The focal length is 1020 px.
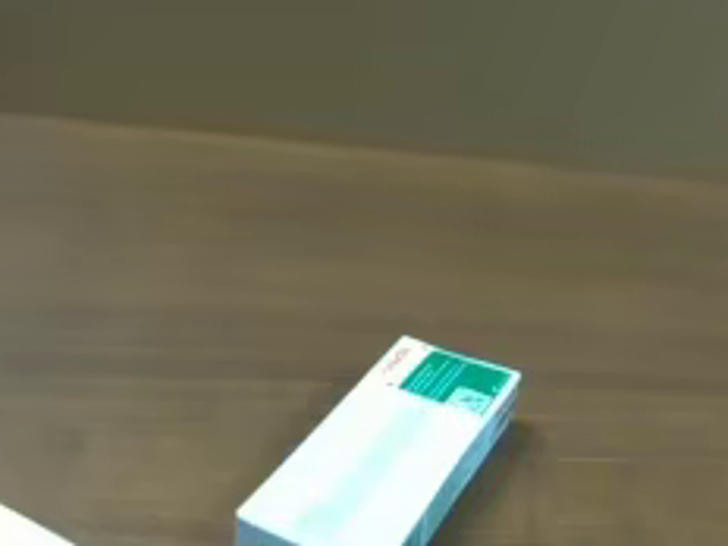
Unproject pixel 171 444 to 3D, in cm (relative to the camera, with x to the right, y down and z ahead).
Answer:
(-6.8, 6.1, 37.3)

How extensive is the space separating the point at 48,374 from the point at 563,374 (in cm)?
20.7

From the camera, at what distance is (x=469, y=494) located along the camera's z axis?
1.174ft

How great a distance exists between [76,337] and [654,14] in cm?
36.1

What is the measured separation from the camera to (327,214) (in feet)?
1.771

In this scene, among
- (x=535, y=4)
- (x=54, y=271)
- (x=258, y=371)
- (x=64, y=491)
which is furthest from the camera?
(x=535, y=4)

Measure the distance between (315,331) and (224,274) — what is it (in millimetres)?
62

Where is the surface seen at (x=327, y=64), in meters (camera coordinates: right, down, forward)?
(-0.019, -0.120, 0.593)

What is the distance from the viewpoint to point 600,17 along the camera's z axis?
0.572 m

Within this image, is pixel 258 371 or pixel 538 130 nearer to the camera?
pixel 258 371

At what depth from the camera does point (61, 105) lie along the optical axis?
2.006ft

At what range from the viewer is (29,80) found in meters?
0.604

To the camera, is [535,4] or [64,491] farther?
[535,4]

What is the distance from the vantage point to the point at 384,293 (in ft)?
1.556

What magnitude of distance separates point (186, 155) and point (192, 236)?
93 mm

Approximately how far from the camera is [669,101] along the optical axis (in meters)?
0.597

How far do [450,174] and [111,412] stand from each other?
0.910 ft

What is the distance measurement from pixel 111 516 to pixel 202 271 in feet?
0.527

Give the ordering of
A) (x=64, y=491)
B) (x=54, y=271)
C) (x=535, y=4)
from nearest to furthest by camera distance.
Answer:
(x=64, y=491)
(x=54, y=271)
(x=535, y=4)

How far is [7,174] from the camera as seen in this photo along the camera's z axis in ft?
1.792

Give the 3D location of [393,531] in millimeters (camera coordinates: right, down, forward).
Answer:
(10, 78, 305)

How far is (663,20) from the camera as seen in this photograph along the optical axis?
57.2 cm

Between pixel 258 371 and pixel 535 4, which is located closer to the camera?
pixel 258 371
